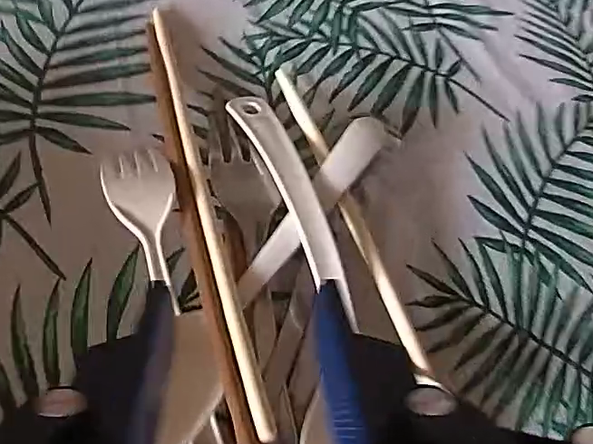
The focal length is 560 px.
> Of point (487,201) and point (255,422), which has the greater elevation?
point (255,422)
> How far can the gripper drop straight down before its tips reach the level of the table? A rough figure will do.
5 cm
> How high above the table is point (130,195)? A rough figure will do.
2 cm
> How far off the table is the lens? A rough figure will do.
18 cm
